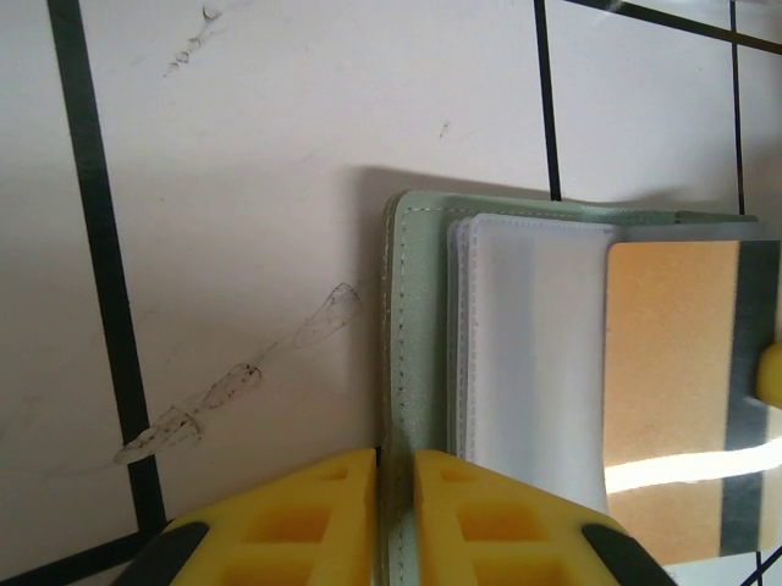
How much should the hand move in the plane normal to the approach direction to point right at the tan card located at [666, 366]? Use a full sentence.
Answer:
The horizontal and vertical correction to target the tan card located at [666, 366] is 67mm to the right and 4mm up.
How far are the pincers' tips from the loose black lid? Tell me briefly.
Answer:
I can't spot any loose black lid.
